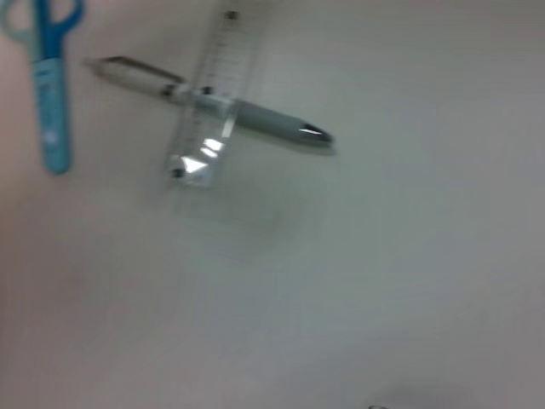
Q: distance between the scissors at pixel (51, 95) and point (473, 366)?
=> 262 millimetres
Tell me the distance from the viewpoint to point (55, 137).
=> 292 millimetres
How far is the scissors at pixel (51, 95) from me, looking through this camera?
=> 298 millimetres
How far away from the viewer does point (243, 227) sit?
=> 270 millimetres
